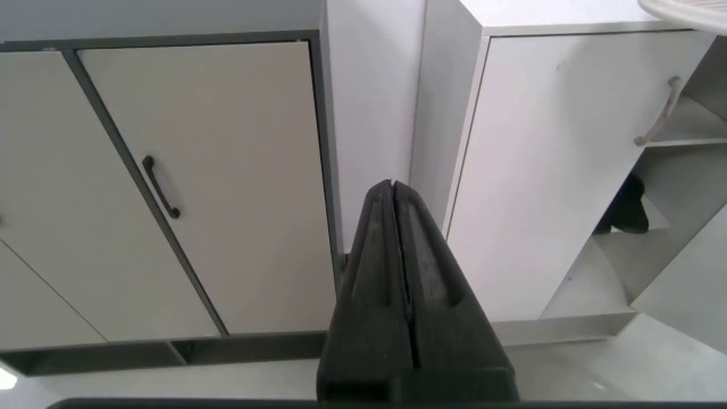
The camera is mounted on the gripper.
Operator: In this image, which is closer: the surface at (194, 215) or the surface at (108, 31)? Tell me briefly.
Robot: It looks like the surface at (108, 31) is nearer.
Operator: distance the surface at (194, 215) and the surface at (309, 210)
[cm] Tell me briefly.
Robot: Estimated: 18.1 cm.
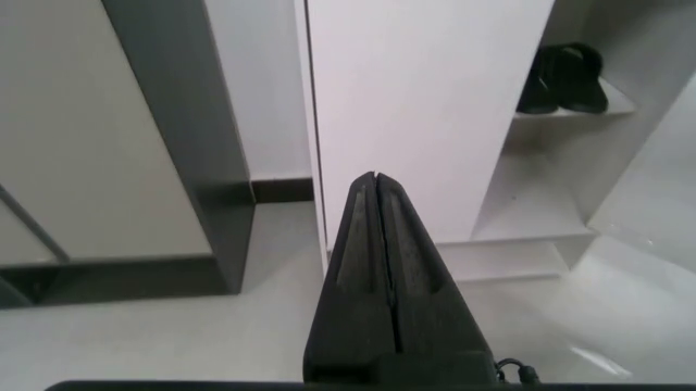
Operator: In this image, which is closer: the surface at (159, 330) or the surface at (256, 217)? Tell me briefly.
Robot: It looks like the surface at (159, 330) is nearer.
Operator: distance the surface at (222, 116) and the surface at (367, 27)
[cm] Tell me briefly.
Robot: Estimated: 42.1 cm.
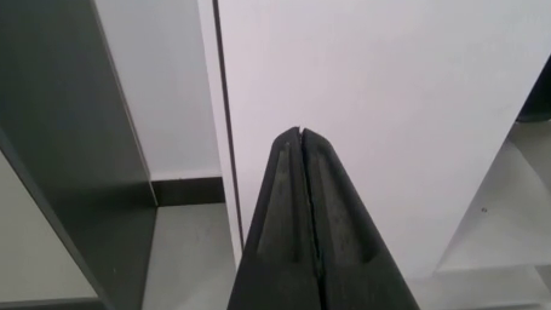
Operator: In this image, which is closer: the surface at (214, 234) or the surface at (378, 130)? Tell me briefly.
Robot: It looks like the surface at (378, 130) is nearer.
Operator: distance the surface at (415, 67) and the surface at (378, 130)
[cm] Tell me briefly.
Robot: Estimated: 6.9 cm.
